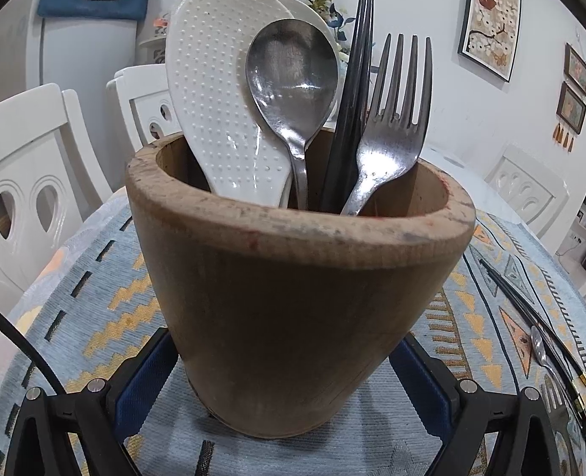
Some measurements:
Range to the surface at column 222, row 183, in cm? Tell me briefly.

The camera is separated from the surface at column 222, row 183 by 7.5 cm.

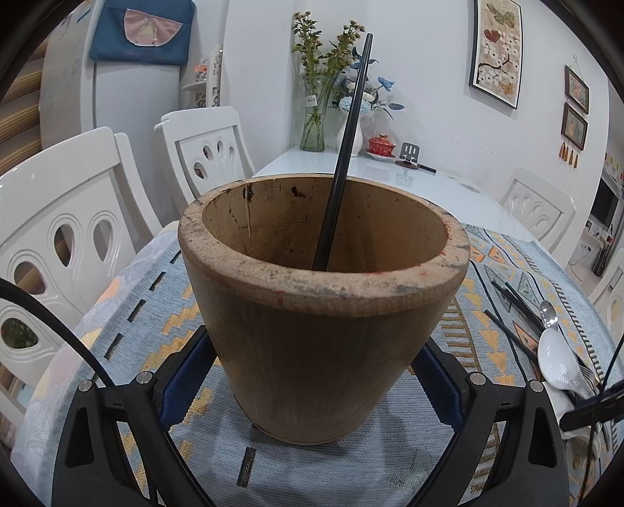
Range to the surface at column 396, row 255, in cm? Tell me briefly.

The camera is separated from the surface at column 396, row 255 by 10.2 cm.

